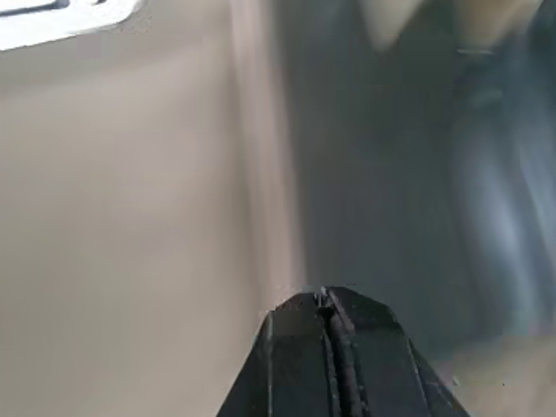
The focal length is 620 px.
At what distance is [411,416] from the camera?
0.063m

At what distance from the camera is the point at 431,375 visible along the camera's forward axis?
0.227 ft

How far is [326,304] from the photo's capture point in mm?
85

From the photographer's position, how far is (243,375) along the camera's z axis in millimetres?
71

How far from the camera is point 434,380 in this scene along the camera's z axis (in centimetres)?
6.9

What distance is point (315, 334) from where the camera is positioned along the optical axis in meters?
0.075

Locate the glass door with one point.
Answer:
[506, 166]

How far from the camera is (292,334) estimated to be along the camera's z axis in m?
0.074
